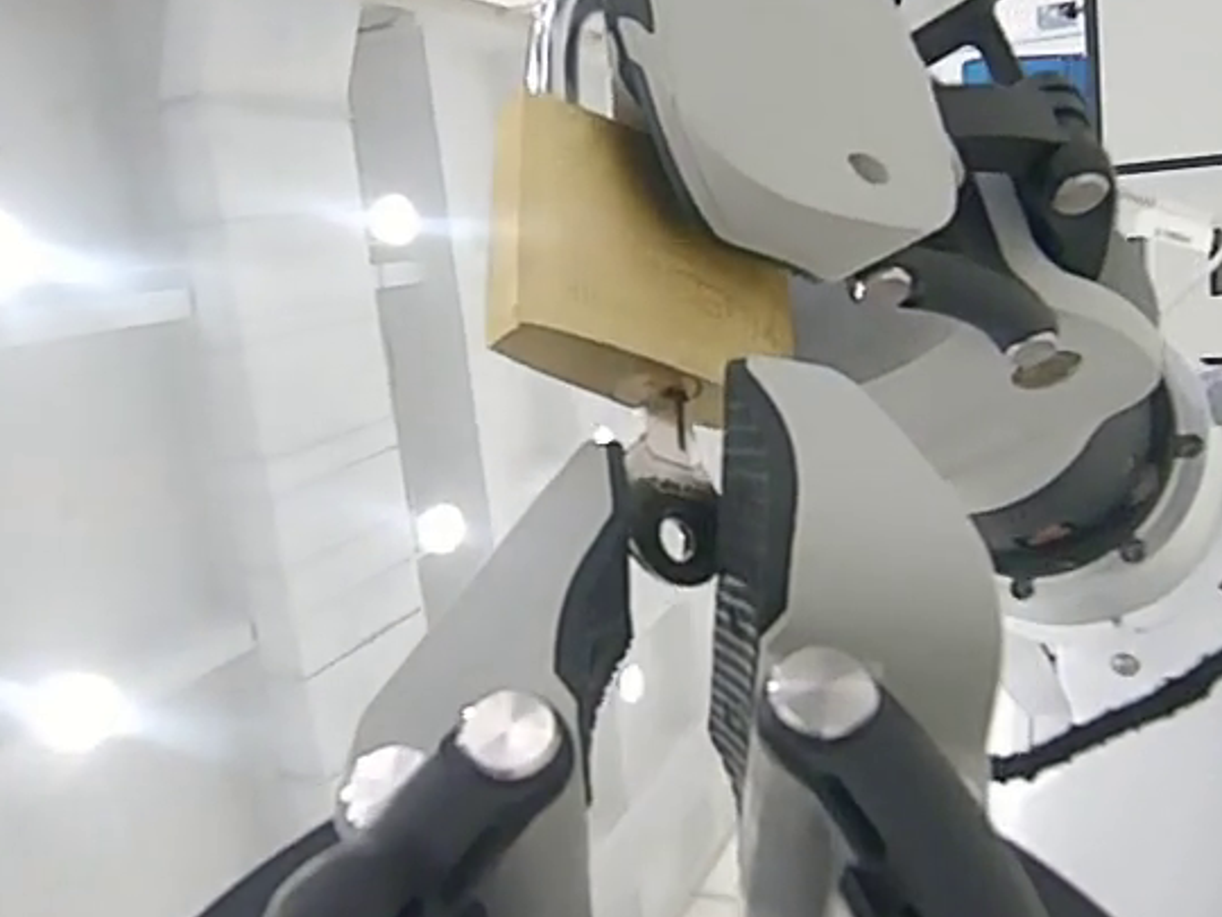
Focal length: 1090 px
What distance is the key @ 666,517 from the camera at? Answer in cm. 14.8 cm from the camera.
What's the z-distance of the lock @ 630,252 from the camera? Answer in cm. 15.6 cm.
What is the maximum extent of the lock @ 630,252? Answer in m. Estimated 0.047 m.
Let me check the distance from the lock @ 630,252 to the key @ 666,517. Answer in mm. Around 38 mm.
